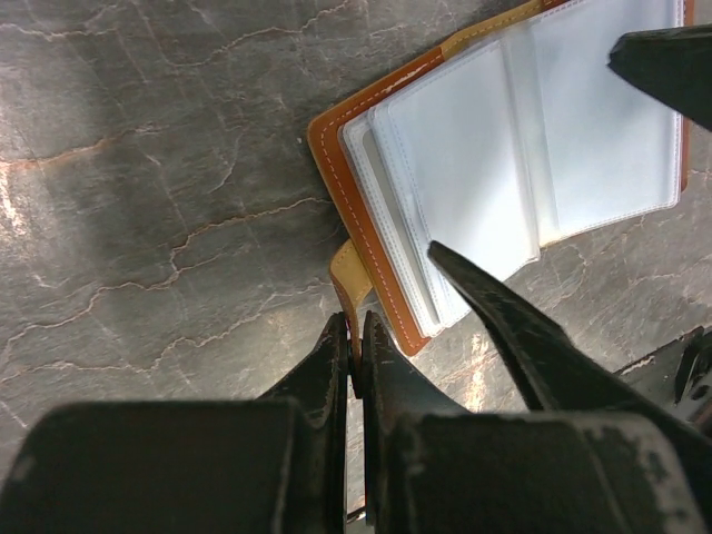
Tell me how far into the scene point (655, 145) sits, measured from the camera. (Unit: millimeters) 173 mm
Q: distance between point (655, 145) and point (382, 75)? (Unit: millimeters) 116 mm
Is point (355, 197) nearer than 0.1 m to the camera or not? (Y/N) N
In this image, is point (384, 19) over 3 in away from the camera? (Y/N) Y
